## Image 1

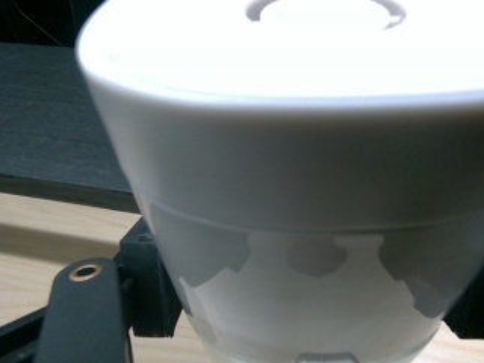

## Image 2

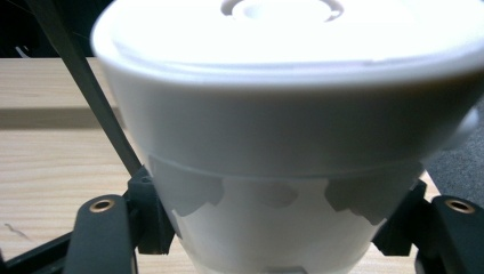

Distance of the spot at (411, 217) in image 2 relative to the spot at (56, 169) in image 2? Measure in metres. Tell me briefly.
Straight line: 0.263 meters.

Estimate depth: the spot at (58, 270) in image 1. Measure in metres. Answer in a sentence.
It's roughly 0.376 meters from the lens.

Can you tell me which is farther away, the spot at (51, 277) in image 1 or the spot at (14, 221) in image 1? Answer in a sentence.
That would be the spot at (14, 221) in image 1.

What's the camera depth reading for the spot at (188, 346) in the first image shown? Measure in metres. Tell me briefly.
Maybe 0.300 meters.

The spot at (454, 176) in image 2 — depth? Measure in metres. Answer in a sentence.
I'd say 0.891 meters.

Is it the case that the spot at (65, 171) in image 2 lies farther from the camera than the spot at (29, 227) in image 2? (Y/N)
Y

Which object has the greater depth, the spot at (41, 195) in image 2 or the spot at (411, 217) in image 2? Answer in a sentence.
The spot at (41, 195) in image 2 sits farther back.

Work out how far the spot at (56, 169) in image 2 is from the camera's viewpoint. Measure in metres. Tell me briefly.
Roughly 0.221 meters from the viewpoint.

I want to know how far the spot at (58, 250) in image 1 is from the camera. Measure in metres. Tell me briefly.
0.398 meters.

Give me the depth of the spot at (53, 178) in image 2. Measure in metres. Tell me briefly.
0.215 meters, roughly.

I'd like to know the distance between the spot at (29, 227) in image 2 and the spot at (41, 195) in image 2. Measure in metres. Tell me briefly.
Estimated: 0.028 meters.

